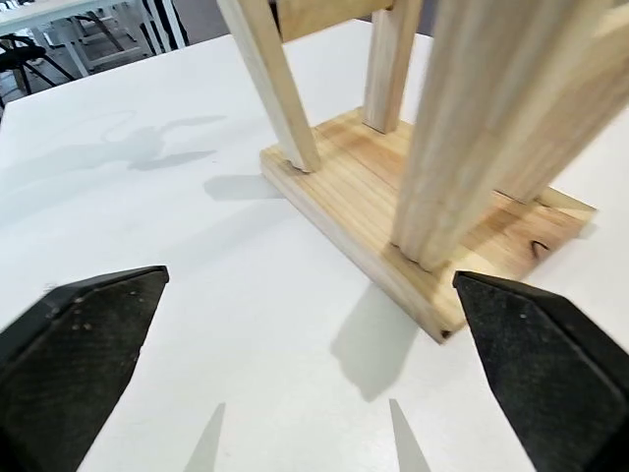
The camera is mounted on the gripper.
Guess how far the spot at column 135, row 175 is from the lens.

roughly 32.2 cm

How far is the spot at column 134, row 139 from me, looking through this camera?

roughly 37.9 cm

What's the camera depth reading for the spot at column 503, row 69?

roughly 8.9 cm

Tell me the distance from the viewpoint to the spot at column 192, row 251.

roughly 24.0 cm

